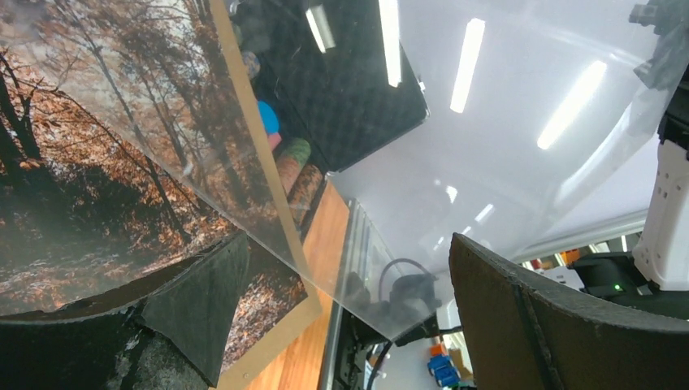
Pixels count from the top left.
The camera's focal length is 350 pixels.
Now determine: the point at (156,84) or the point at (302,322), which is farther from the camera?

the point at (302,322)

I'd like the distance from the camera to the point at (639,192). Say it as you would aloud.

seventy-two centimetres

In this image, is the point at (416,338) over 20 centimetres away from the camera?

yes

